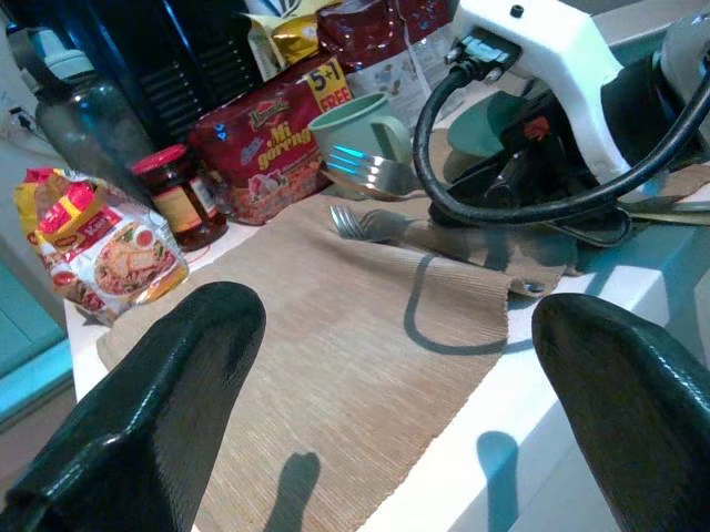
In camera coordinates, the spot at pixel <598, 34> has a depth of 17.6 cm.
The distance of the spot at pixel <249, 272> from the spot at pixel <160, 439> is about 33.8 cm.
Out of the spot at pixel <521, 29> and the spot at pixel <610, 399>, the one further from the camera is the spot at pixel <521, 29>.
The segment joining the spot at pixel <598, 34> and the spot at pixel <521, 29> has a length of 3.1 cm.
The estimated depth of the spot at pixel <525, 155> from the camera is 21.3 cm.
